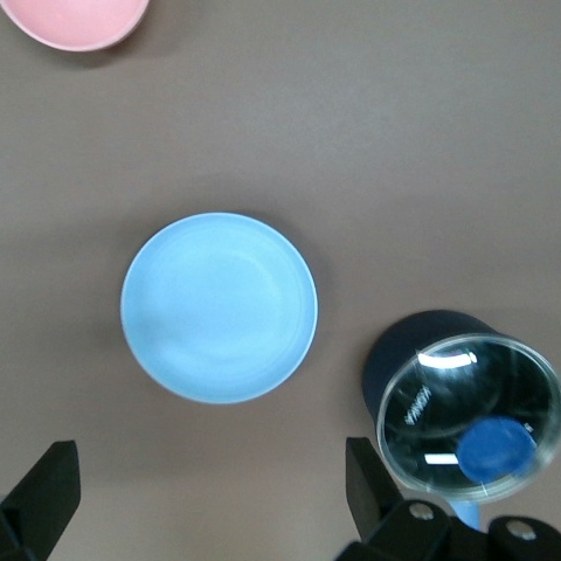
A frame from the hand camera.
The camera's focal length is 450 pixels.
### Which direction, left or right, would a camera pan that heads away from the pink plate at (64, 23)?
right

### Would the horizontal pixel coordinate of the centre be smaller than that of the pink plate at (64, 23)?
no

